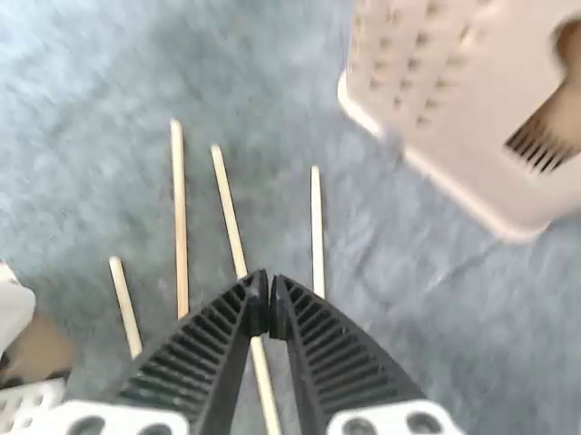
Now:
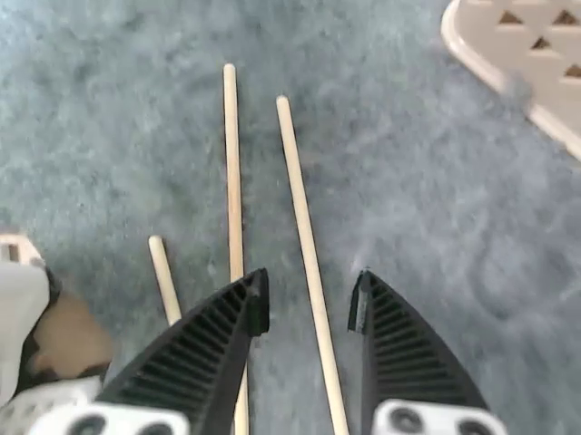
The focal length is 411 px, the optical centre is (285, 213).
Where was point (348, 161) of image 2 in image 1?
[270, 194]
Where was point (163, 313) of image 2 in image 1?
[121, 321]
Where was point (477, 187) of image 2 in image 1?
[367, 210]
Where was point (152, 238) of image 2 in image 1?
[112, 259]
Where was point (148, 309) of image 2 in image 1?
[107, 319]
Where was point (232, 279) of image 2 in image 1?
[178, 290]
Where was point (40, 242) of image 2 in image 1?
[16, 267]
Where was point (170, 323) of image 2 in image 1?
[125, 329]
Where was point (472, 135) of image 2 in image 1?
[362, 172]
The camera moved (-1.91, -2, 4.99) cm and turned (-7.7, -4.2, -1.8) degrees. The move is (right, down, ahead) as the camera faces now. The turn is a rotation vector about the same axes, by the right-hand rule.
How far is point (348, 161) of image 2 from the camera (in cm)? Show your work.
In image 1: (270, 194)
Lens distortion: small
Corrected for the turn = (270, 194) rotated by (7.7, 4.2, 1.8) degrees = (302, 138)
Disparity in x = 302 − 348 = -46 px
Pixels from centre = 302 − 285 = 17 px
Depth = (focal length × move right − pixels from centre × move ahead) ÷ disparity = (411 × (-1.91) − 17 × 4.99) ÷ (-46) = (-785.01 − 84.83) ÷ (-46) = -869.84 ÷ (-46) = 18.9 cm
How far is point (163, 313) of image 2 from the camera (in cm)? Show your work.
In image 1: (121, 321)
Lens distortion: small
Corrected for the turn = (121, 321) rotated by (7.7, 4.2, 1.8) degrees = (156, 257)
Disparity in y = 257 − 313 = -56 px
Pixels from centre = 257 − 213 = 44 px
Depth = (focal length × move down − pixels from centre × move ahead) ÷ disparity = (411 × (-2) − 44 × 4.99) ÷ (-56) = (-822 − 219.56) ÷ (-56) = -1041.56 ÷ (-56) = 18.6 cm
